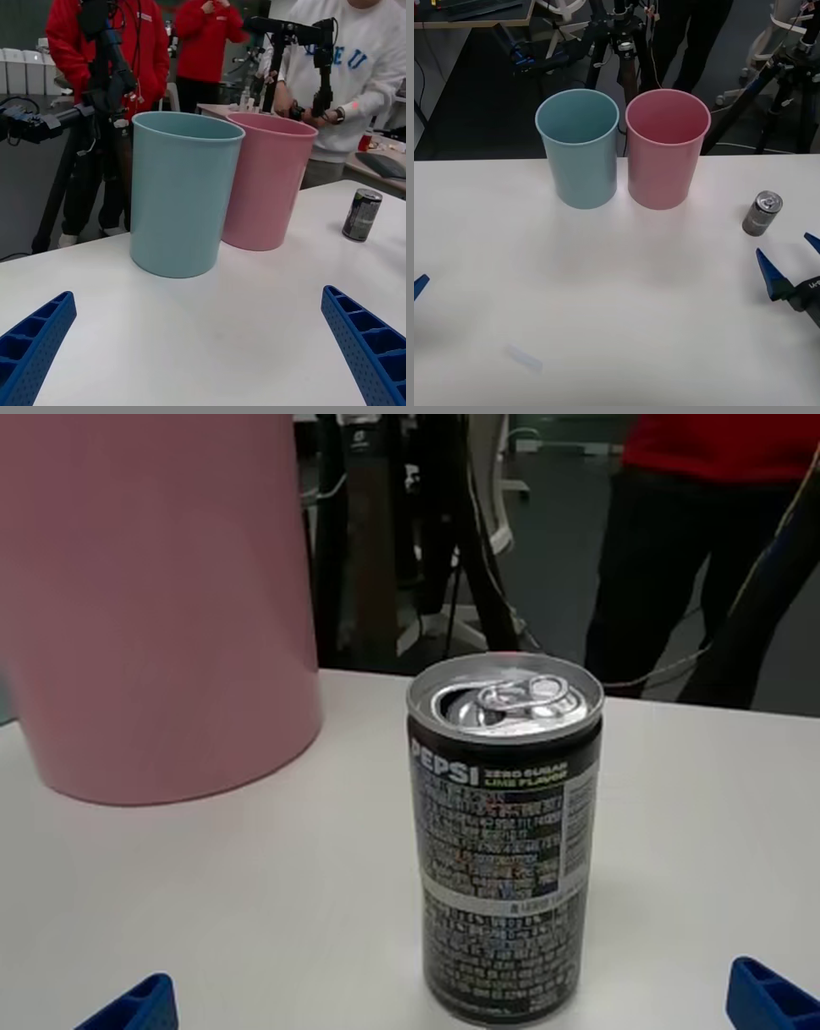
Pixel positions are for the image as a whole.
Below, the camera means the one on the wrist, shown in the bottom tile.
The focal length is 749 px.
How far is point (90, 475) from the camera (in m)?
0.266
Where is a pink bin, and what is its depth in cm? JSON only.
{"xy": [152, 508], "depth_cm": 27.9}
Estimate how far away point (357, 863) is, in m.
0.302
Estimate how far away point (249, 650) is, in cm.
32.9
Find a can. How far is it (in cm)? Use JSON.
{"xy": [504, 867], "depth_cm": 19.5}
